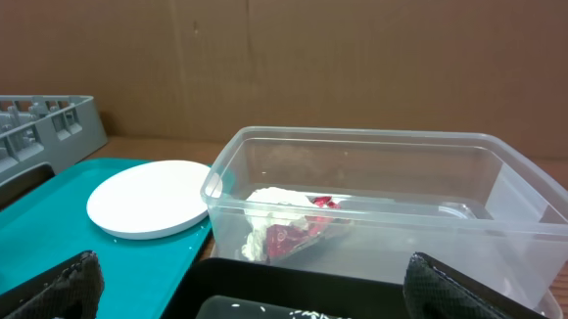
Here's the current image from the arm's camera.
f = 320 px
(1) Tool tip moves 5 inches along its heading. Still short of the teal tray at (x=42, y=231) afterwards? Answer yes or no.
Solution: Yes
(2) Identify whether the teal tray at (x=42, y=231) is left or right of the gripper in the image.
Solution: That's left.
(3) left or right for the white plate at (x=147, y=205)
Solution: left
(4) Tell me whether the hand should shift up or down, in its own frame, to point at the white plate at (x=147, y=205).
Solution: Go down.
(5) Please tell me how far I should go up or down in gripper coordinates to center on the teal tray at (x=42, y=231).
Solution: The gripper should go 7.8 inches down.
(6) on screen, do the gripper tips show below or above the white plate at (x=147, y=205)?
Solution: The gripper tips appear below the white plate at (x=147, y=205) in the image.
